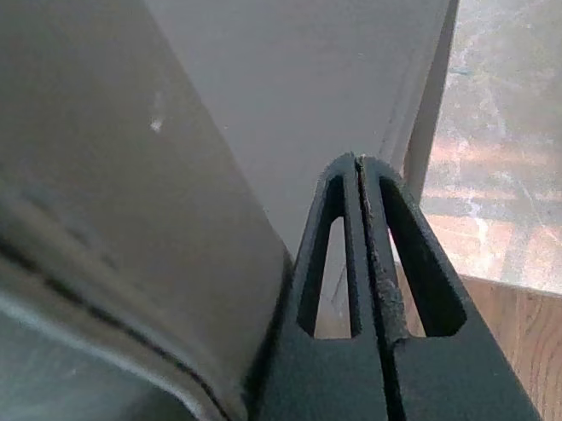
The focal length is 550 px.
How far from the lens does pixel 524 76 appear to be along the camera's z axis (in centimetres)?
90.6

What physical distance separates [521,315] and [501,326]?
0.03m

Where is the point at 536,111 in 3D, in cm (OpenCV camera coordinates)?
(42.2, -16.3, 87.0)

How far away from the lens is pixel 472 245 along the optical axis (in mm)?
773

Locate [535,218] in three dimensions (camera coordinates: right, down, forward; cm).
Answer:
(37.4, 1.2, 77.9)

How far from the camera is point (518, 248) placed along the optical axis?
0.76 m

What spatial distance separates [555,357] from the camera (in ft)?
2.26

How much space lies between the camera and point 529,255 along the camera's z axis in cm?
75.5

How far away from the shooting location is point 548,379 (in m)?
0.68

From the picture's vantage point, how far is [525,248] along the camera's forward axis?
760mm

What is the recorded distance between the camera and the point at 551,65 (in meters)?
0.91

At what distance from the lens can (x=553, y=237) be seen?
0.76 metres

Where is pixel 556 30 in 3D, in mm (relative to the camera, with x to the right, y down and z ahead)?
(498, -325, 947)
